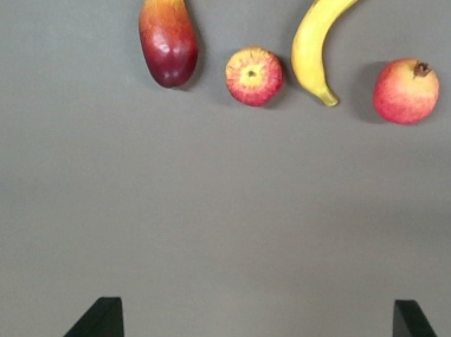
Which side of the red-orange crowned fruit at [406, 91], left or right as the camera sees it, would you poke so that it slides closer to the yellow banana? Right
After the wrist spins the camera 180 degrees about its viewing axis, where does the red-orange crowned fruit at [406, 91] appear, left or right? Left
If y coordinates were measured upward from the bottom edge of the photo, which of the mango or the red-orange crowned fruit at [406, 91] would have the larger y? The mango
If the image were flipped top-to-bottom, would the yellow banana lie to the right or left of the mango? Right
